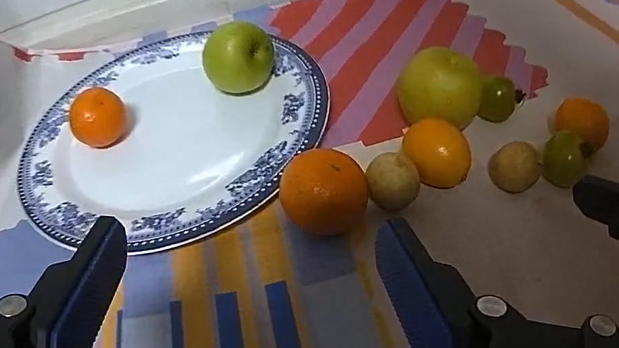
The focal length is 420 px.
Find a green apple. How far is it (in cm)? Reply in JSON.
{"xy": [239, 57], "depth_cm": 27.2}
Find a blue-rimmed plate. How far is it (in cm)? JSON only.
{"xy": [254, 175], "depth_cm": 22.2}
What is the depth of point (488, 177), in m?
0.196
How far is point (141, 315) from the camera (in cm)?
17.7
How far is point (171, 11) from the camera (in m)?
0.376
